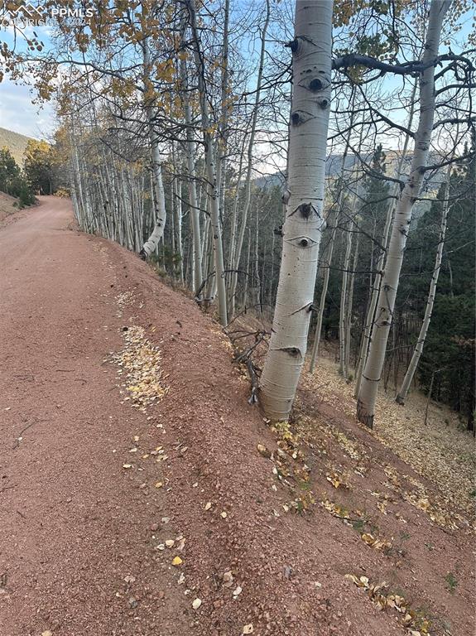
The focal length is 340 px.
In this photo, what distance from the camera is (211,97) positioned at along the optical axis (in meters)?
6.09

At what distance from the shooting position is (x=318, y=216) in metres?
2.97

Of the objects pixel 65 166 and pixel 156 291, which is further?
pixel 65 166

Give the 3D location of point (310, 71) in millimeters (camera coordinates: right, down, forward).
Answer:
(592, -2025, 2832)

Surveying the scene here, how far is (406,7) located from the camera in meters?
5.15

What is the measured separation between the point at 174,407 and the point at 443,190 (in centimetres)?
1305

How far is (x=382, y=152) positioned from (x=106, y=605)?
11.1 m

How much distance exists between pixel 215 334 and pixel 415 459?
5.36m

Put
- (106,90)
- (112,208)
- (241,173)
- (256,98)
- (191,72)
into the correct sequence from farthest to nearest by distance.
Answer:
(112,208) → (241,173) → (256,98) → (191,72) → (106,90)

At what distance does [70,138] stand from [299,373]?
1977cm

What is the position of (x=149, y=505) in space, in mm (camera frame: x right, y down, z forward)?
(-646, 1368, 2512)

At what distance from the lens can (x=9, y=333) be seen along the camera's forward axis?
544cm

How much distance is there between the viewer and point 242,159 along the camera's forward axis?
10133 millimetres

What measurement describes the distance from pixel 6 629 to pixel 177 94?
19.9ft

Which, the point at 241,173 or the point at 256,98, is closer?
the point at 256,98

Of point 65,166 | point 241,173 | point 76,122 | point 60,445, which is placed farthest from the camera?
point 65,166

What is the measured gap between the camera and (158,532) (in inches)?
91.0

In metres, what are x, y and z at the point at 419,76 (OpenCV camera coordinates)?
(2.53, -3.36, 4.80)

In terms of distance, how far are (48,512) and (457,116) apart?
837 cm

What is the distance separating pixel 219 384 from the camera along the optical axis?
370cm

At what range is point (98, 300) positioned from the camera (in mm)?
6902

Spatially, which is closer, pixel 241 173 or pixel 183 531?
pixel 183 531

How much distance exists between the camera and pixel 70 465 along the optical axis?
114 inches
